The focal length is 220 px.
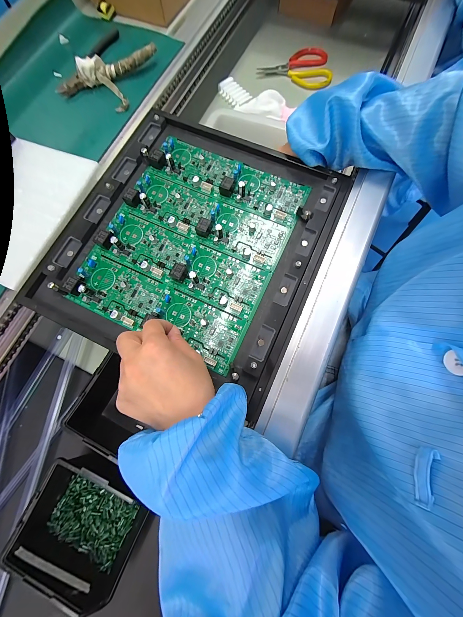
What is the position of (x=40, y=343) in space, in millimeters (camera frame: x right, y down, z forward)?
(-318, 58, 370)

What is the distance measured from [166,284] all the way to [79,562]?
0.363 metres

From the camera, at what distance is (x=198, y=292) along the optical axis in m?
0.282

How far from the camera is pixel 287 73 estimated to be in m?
0.497

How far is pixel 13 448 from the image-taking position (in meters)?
0.327

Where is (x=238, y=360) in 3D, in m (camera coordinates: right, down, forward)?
(0.008, 0.062, 0.261)

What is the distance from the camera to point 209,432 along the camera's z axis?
6.75 inches

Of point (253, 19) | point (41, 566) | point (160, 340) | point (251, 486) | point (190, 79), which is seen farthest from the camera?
point (253, 19)

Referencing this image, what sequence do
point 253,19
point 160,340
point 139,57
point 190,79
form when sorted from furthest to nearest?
point 253,19
point 190,79
point 139,57
point 160,340

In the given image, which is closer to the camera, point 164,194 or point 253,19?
point 164,194

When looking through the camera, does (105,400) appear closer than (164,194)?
No

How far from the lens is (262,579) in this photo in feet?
0.486

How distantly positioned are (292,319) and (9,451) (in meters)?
0.451

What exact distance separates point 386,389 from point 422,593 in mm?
124

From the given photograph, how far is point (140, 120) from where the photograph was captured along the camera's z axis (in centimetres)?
33.7

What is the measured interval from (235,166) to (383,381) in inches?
12.98

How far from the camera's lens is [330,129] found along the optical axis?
0.273 m

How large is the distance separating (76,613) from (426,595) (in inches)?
13.43

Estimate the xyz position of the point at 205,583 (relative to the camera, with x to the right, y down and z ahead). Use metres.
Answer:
(-0.019, 0.196, 0.158)

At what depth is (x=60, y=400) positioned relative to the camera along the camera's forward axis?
1.132 feet

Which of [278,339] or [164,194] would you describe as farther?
[164,194]

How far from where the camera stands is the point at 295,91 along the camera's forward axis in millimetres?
500

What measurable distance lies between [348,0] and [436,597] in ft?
3.081
